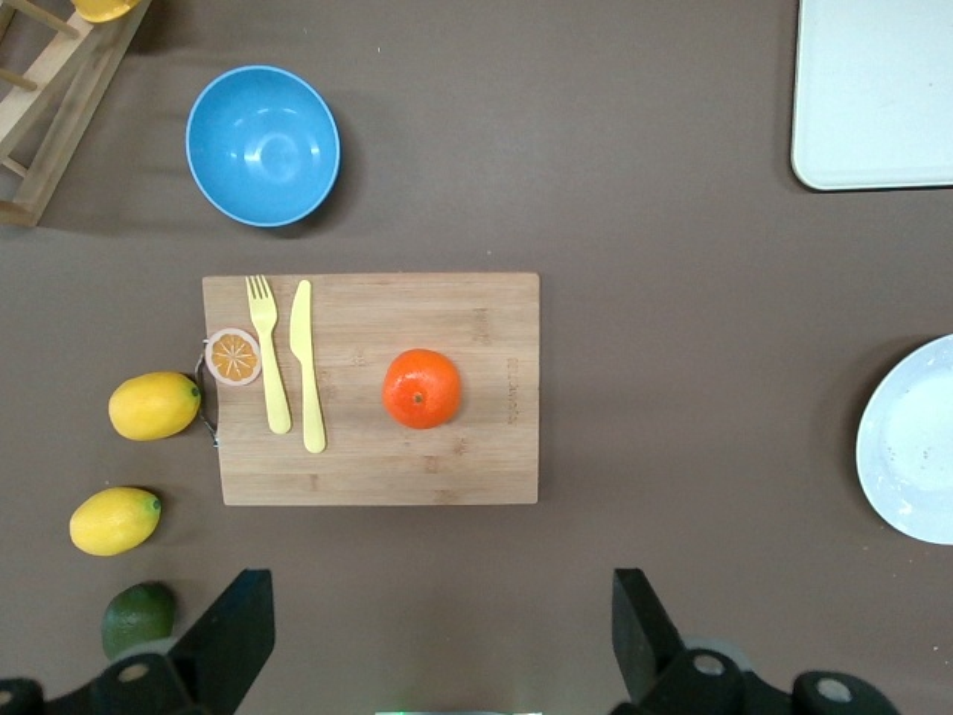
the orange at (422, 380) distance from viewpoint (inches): 20.6
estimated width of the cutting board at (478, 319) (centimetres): 32.3
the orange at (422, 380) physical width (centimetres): 7.1
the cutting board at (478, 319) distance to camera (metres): 0.567
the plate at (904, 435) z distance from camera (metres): 0.597
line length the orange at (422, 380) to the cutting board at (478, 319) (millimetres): 89
